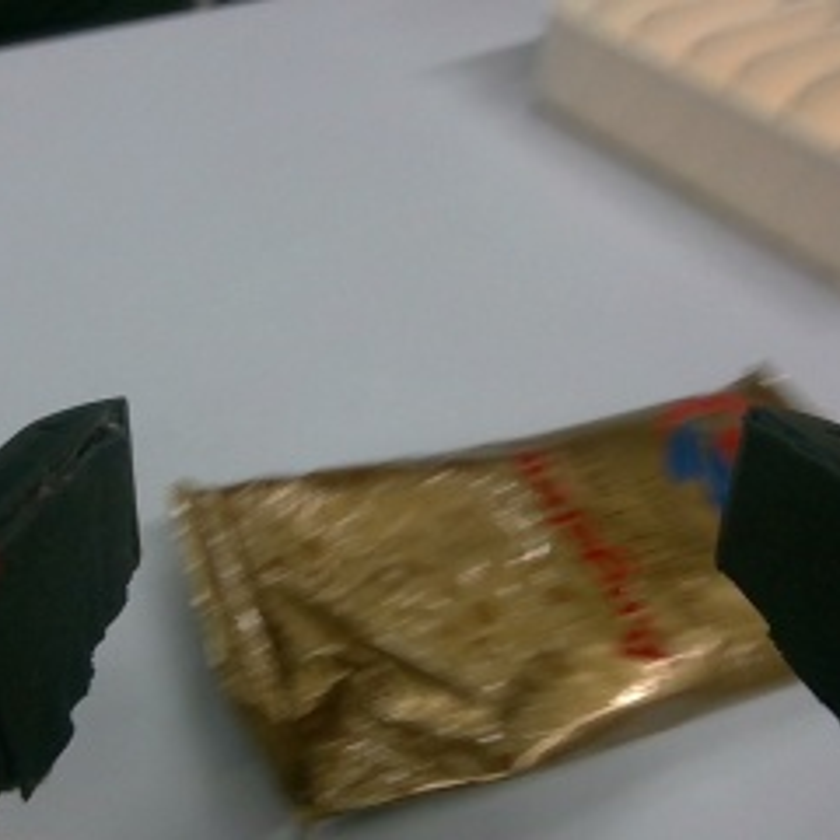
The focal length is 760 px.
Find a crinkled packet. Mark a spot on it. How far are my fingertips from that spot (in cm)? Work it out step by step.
Where the fingertips would meet: at (425, 471), depth ≈ 11.4 cm
Crinkled packet: at (470, 607), depth ≈ 17.4 cm
Forward = object depth − fingertip depth = 17.4 − 11.4 = 6.0 cm
Right of the fingertips ≈ 1.5 cm
Down from the fingertips ≈ 3.5 cm
Straight-line distance = √(forward² + right² + down²) = √(6.0² + 1.5² + 3.5²) = 7.1 cm
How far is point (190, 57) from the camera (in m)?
0.400
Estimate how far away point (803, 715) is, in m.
0.190
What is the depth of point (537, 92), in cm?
40.6
